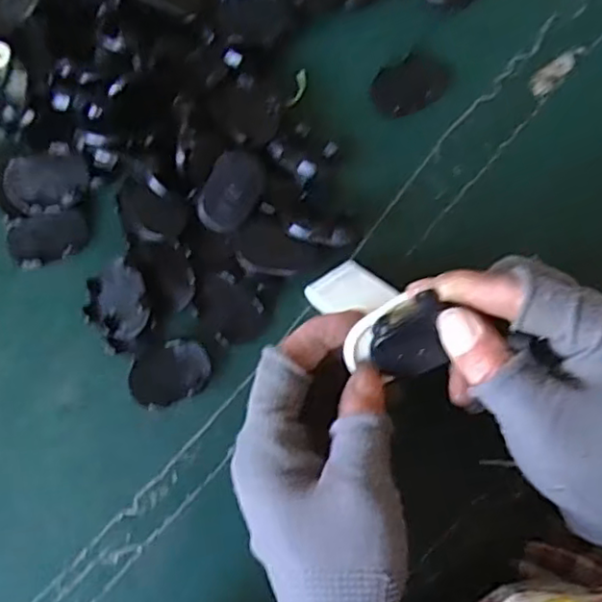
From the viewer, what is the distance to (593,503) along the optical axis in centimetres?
25.5

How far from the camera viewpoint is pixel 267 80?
1.223 feet

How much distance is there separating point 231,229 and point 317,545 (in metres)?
0.173

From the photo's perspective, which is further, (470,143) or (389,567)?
(470,143)

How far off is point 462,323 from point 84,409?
0.199 metres

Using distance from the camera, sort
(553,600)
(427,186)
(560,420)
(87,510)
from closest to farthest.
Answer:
(553,600) → (560,420) → (87,510) → (427,186)

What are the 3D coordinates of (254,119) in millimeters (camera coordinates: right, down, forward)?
(-26, -100, 355)

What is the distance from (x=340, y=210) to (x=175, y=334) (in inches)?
4.38

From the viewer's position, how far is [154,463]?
12.96 inches

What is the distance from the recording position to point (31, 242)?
0.351 m

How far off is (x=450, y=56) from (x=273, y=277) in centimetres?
17.0

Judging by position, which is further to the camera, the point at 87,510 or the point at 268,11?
the point at 268,11

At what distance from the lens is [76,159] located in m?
0.347

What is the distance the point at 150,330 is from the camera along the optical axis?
1.111 feet

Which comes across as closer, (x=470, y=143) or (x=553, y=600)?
(x=553, y=600)

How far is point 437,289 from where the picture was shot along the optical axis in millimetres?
270

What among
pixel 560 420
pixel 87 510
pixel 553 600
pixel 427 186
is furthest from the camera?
pixel 427 186

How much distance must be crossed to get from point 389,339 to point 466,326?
0.033 meters

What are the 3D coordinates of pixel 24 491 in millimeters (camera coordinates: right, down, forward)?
(-142, 98, 332)

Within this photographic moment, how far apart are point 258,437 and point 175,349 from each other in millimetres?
95

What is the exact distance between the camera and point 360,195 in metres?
0.358

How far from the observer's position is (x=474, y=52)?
0.380m

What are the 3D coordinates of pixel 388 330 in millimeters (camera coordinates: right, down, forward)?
(38, 13, 276)
